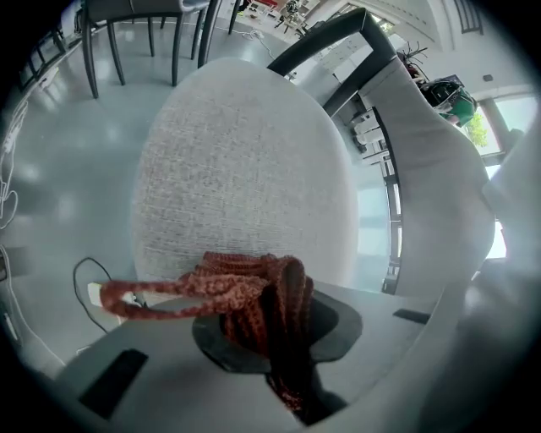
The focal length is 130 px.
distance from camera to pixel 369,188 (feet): 4.7
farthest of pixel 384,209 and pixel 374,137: pixel 384,209
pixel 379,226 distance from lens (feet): 5.1
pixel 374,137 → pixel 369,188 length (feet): 2.1
